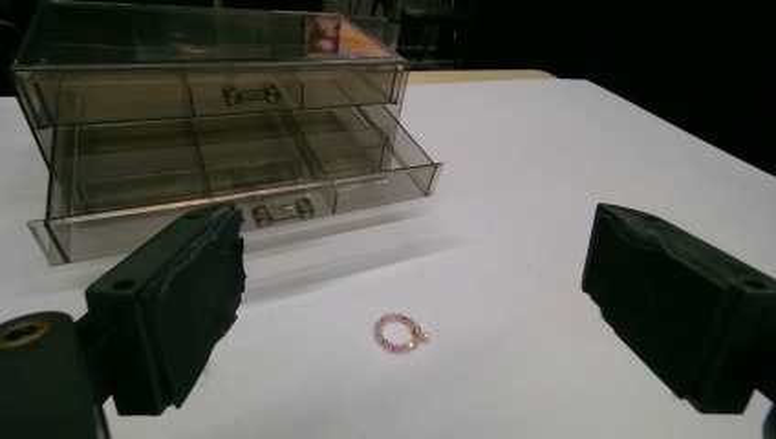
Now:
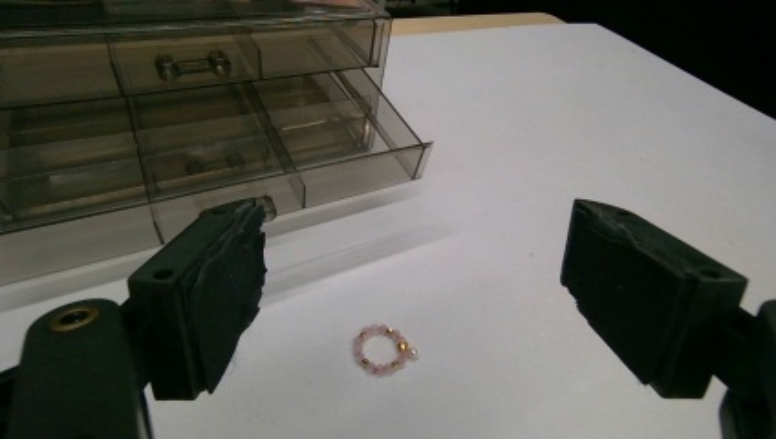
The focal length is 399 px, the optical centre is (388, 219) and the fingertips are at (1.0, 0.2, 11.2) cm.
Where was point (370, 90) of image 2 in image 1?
[389, 122]
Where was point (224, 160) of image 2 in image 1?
[264, 176]
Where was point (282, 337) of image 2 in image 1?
[312, 319]
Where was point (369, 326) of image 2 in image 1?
[388, 314]
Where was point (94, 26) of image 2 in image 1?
[169, 62]
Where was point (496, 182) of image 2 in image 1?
[499, 204]
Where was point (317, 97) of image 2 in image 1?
[341, 129]
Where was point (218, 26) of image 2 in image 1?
[270, 65]
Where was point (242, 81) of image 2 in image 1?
[284, 110]
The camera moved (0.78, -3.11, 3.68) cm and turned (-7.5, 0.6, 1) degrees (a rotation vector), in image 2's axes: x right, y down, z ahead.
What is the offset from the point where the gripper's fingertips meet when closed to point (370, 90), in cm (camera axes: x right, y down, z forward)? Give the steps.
Same point in image 1: (389, 122)
Lens distortion: small
Corrected for the turn = (389, 122) rotated by (7.5, -0.6, -1) degrees = (383, 65)
Parallax in y = 65 - 90 = -25 px
Pixels from centre = 65 - 219 = -154 px
Depth = (focal length · move down - pixels from centre · move ahead) / parallax = (399 · (-3.11) - (-154) · 3.68) / (-25) = (-1240.89 - (-566.72)) / (-25) = -674.17 / (-25) = 27.0 cm
Right of the camera = (x - centre x) · depth / focal length = (370 - 388) · 27.0 / 399 = -1.2 cm
Down from the camera = (y - centre y) · depth / focal length = (90 - 219) · 27.0 / 399 = -8.7 cm
From the fingertips = (right, down, depth) - fingertips = (-1.2, -8.7, 27.0) - (1.0, 0.2, 11.2) = (-2.2, -8.9, 15.8) cm
Between the fingers? no
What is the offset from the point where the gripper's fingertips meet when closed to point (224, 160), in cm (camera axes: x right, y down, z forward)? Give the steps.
Same point in image 1: (264, 176)
Lens distortion: small
Corrected for the turn = (264, 176) rotated by (7.5, -0.6, -1) degrees = (255, 124)
Parallax in y = 124 - 160 = -36 px
Pixels from centre = 124 - 219 = -95 px
Depth = (focal length · move down - pixels from centre · move ahead) / parallax = (399 · (-3.11) - (-95) · 3.68) / (-36) = (-1240.89 - (-349.6)) / (-36) = -891.29 / (-36) = 24.8 cm
Right of the camera = (x - centre x) · depth / focal length = (224 - 388) · 24.8 / 399 = -10.2 cm
Down from the camera = (y - centre y) · depth / focal length = (160 - 219) · 24.8 / 399 = -3.7 cm
From the fingertips = (right, down, depth) - fingertips = (-10.2, -3.7, 24.8) - (1.0, 0.2, 11.2) = (-11.2, -3.9, 13.6) cm
Between the fingers? no
